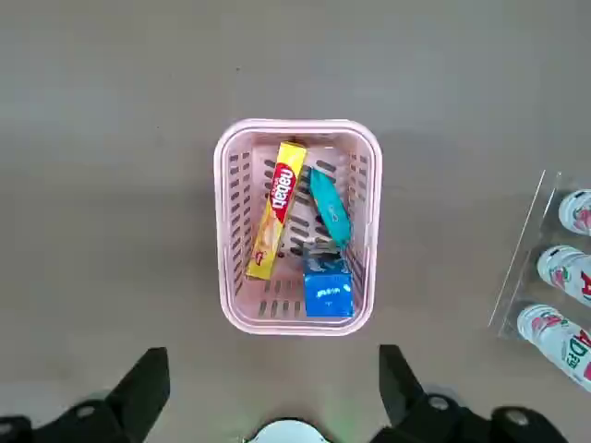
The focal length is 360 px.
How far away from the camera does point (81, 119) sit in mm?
564

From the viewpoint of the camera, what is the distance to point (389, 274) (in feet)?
2.013

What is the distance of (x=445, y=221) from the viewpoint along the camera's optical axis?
0.588 metres

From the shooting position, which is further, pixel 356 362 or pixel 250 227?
pixel 356 362

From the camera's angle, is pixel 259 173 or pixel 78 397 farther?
pixel 78 397

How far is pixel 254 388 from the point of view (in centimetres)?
67.4

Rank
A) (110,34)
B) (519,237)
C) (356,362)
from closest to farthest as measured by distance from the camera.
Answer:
(110,34), (519,237), (356,362)

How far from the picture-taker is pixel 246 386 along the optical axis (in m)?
0.673

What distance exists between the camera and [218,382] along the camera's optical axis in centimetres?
67.3

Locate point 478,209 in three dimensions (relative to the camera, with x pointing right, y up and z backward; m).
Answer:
(0.297, 0.023, -0.581)

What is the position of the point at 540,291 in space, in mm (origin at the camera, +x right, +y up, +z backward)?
(420, -117, -610)

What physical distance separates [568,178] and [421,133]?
0.247m

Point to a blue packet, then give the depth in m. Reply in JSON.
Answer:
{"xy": [329, 292], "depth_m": 0.433}

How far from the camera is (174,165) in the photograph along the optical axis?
57.8 centimetres

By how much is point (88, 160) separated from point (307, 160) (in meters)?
0.357

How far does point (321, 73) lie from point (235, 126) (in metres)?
0.200

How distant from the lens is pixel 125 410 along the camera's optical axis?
0.352 ft

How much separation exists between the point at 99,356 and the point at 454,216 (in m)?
0.688
